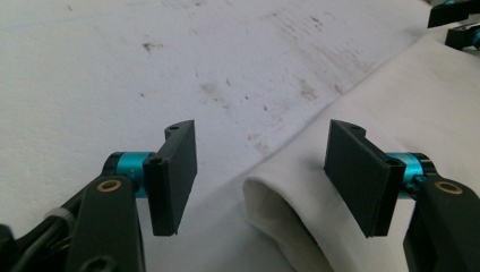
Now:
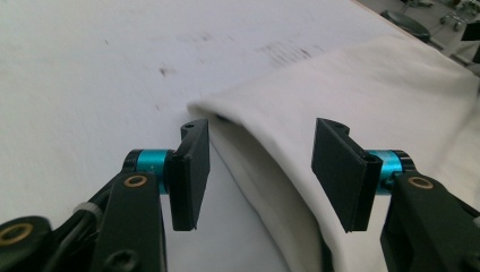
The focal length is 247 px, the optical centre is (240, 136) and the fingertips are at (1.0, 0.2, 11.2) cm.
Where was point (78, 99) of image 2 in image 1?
[33, 86]
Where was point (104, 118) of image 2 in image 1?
[70, 112]
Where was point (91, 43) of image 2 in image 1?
[48, 10]
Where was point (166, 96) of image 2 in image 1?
[153, 79]
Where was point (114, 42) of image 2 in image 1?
[81, 8]
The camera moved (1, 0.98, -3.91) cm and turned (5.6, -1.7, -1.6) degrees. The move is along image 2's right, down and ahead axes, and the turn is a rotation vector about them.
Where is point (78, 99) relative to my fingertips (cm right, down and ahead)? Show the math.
In image 1: (33, 86)
Lens distortion: small
Corrected for the turn = (33, 86) rotated by (-5.6, 1.7, 1.6) degrees = (49, 106)
Disparity in x = 49 - 78 = -29 px
Pixels from centre = 49 - 240 = -191 px
Depth = (focal length * move right - pixels from centre * move ahead) / disparity = (247 * 1 - (-191) * (-3.91)) / (-29) = (247 - 746.81) / (-29) = -499.81 / (-29) = 17.2 cm
Right of the camera = (x - centre x) * depth / focal length = (78 - 240) * 17.2 / 247 = -11.3 cm
Down from the camera = (y - centre y) * depth / focal length = (99 - 136) * 17.2 / 247 = -2.6 cm
From the fingertips = (right, down, depth) - fingertips = (-11.3, -2.6, 17.2) - (1.0, 0.2, 11.2) = (-12.3, -2.8, 6.0) cm
Is that point where the fingertips would close? no
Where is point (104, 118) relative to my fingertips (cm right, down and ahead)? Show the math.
In image 1: (70, 112)
Lens distortion: small
Corrected for the turn = (70, 112) rotated by (-5.6, 1.7, 1.6) degrees = (82, 132)
Disparity in x = 82 - 104 = -22 px
Pixels from centre = 82 - 240 = -158 px
Depth = (focal length * move right - pixels from centre * move ahead) / disparity = (247 * 1 - (-158) * (-3.91)) / (-22) = (247 - 617.78) / (-22) = -370.78 / (-22) = 16.9 cm
Right of the camera = (x - centre x) * depth / focal length = (104 - 240) * 16.9 / 247 = -9.3 cm
Down from the camera = (y - centre y) * depth / focal length = (118 - 136) * 16.9 / 247 = -1.2 cm
From the fingertips = (right, down, depth) - fingertips = (-9.3, -1.2, 16.9) - (1.0, 0.2, 11.2) = (-10.3, -1.4, 5.7) cm
Is that point where the fingertips would close? no
